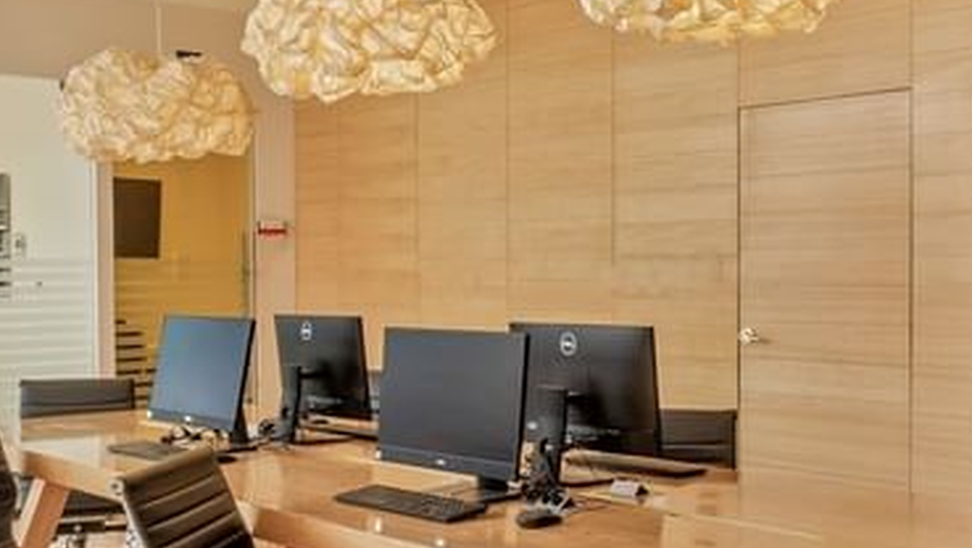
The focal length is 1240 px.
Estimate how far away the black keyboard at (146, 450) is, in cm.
449.2
